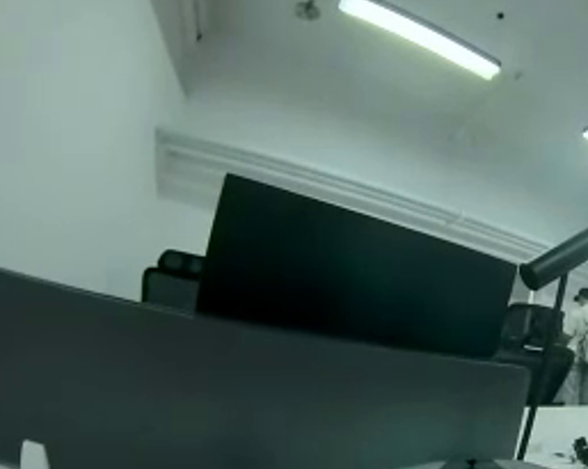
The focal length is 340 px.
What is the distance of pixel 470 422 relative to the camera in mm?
417

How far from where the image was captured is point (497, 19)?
7.363ft

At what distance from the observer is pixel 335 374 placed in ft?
1.399

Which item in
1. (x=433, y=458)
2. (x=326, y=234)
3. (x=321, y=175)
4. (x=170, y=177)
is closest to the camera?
(x=433, y=458)

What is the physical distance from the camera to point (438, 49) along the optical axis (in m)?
2.155

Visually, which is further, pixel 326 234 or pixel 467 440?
pixel 326 234

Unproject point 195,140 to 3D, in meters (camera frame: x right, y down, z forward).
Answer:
(-0.844, -0.776, 3.155)

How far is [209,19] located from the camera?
3.516 meters

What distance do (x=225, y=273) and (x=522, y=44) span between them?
3.050 meters

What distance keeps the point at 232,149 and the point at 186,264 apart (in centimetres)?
103.2

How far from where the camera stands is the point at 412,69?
315.6cm

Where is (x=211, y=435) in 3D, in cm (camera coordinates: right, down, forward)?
(-11.8, 23.7, 41.5)

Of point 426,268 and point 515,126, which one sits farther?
point 515,126

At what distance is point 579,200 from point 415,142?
7.689ft

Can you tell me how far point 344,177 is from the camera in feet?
10.177

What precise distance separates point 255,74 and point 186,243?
1700 millimetres

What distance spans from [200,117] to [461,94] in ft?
8.218

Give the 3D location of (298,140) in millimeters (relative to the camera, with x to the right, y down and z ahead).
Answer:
(16, -878, 3427)

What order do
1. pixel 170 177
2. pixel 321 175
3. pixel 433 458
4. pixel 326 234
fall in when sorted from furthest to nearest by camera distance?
pixel 170 177 > pixel 321 175 > pixel 326 234 > pixel 433 458

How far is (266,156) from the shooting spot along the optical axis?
10.194 feet

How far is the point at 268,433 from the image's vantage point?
0.416m

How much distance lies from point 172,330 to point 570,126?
3937mm
